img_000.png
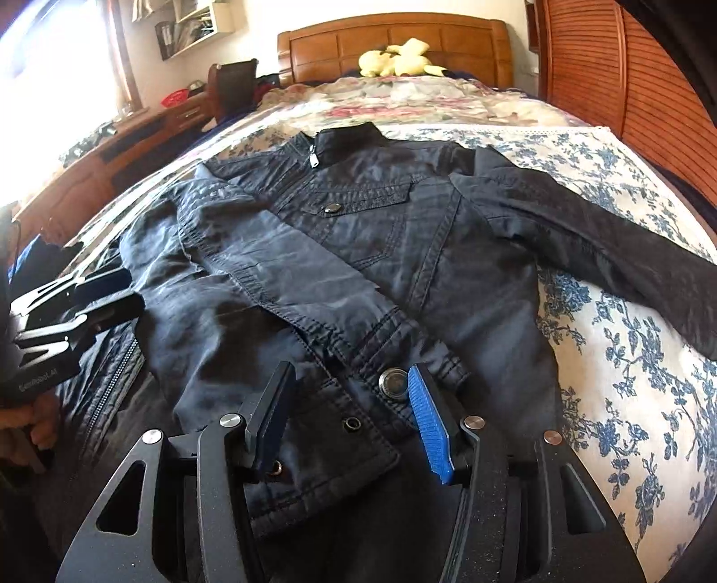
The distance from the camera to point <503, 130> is 16.6in.
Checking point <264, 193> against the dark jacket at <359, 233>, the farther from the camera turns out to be point <264, 193>.
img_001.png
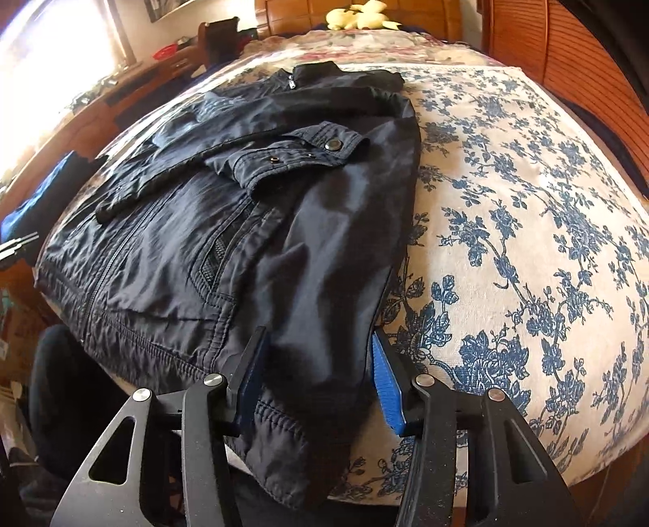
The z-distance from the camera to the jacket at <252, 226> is 6.9in.
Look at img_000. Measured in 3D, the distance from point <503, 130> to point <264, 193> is 18.8in.
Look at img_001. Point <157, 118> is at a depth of 22.1in.
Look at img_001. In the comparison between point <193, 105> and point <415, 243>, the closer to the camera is point <415, 243>.
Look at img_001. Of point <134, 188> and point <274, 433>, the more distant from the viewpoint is point <134, 188>.
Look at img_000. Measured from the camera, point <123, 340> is 6.6in away.
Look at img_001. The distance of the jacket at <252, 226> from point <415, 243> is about 4.5in.
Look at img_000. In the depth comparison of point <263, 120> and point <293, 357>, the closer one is point <293, 357>.
